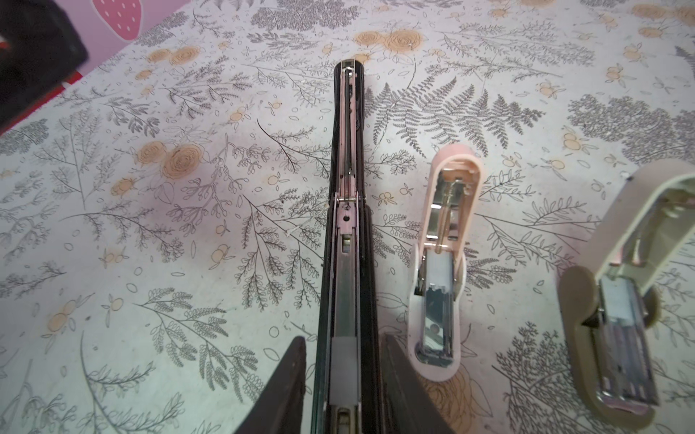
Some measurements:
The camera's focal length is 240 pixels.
Input: Which piece, right or left, would the opened black stapler near 348,262 land in if the picture were sliced top to bottom at a point between the beige stapler near 616,282 and the opened black stapler near 348,262?
A. right
B. left
Output: B
Input: Sweeping your eyes left to right across the picture, which one do you see second, the pink stapler near 445,226 or the beige stapler near 616,282?
A. the pink stapler
B. the beige stapler
Output: B
Input: As the wrist camera sees it, which direction, left or right, takes the gripper away from contact with the pink stapler near 445,226?
A. left
B. right
Output: A
